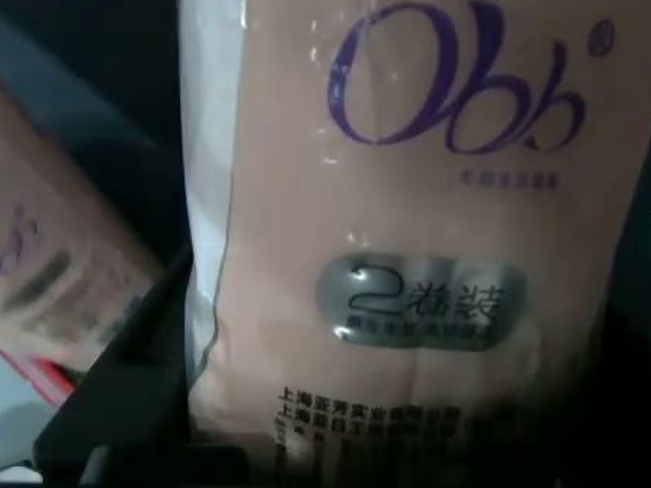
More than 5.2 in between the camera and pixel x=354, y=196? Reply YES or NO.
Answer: NO
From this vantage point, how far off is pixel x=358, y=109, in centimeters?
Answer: 6.0 cm
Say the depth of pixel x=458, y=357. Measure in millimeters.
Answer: 71 mm
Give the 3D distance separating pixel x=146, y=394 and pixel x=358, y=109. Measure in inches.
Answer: 2.3 in
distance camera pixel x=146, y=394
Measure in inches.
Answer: 3.2 in
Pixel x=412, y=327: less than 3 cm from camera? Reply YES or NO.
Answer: NO
